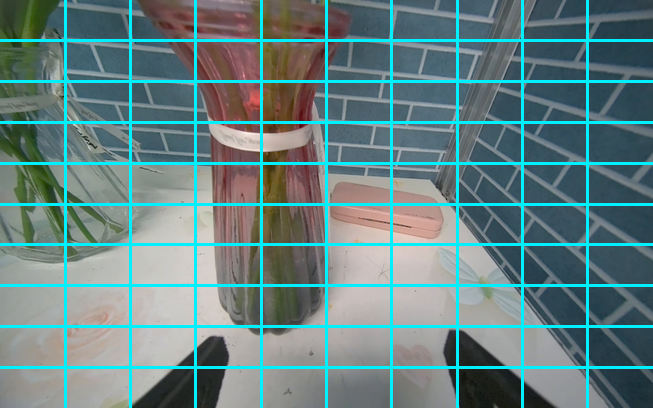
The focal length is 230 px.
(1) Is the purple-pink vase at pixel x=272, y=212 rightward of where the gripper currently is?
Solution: no
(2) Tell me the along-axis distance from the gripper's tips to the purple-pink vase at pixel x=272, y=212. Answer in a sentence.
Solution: Along where the gripper points, the separation between its tips and the purple-pink vase at pixel x=272, y=212 is 2.8 inches.
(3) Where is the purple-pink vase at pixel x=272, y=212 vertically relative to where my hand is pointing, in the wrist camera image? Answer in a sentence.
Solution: To bring the jaws onto the purple-pink vase at pixel x=272, y=212 vertically in the wrist view, the gripper should travel 0.8 inches up.
